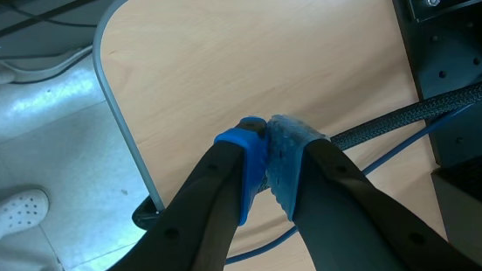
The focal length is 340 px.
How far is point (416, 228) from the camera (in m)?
0.069
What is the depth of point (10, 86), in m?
0.936
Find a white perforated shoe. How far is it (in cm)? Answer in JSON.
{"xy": [6, 212], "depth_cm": 93.0}
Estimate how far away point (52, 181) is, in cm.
99.2
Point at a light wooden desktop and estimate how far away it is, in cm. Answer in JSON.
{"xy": [259, 17], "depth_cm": 26.6}
